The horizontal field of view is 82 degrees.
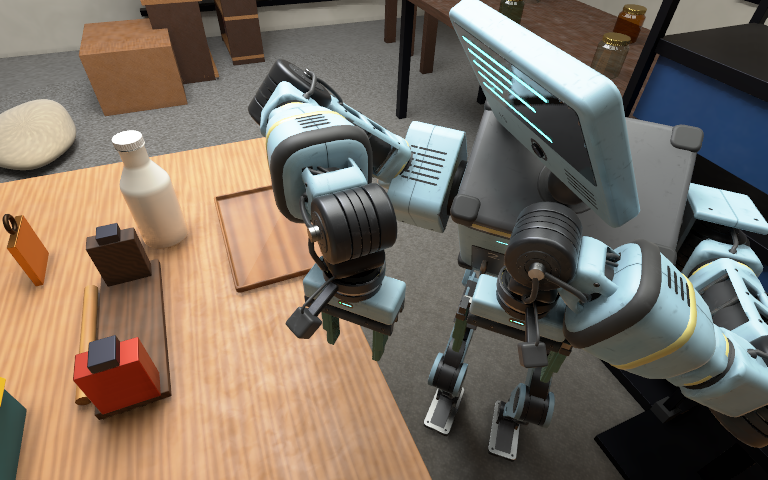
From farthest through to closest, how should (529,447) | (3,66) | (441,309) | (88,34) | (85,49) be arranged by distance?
(3,66), (88,34), (85,49), (441,309), (529,447)

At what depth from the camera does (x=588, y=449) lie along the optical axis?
59.56 inches

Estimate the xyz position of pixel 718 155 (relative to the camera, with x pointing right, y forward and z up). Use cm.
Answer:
(91.7, 121.2, 23.2)

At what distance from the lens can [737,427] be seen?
47.9 centimetres

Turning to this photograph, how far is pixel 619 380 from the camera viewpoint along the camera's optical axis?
1.701 m

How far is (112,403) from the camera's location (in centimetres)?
75.0

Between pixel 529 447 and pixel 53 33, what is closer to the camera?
pixel 529 447

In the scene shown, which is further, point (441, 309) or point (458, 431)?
point (441, 309)

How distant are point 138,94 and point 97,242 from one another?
267.5cm

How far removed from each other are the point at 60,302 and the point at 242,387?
476 millimetres

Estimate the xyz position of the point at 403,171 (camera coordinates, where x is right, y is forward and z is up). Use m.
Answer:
(0.035, 0.804, 0.124)

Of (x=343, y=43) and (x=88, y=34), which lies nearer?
(x=88, y=34)

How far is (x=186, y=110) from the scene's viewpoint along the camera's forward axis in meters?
3.191

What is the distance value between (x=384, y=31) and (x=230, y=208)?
3667mm

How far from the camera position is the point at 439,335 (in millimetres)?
1836

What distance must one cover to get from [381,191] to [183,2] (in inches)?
137.50

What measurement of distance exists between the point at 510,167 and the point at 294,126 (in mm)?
405

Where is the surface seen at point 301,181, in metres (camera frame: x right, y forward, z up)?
(-0.088, 0.472, 0.062)

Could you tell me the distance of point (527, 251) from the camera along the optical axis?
1.412ft

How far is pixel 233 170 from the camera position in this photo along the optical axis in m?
1.340

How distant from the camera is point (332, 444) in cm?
75.5

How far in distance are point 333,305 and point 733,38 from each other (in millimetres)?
1472

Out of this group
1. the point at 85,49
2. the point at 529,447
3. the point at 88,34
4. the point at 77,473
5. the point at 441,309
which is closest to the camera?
the point at 77,473
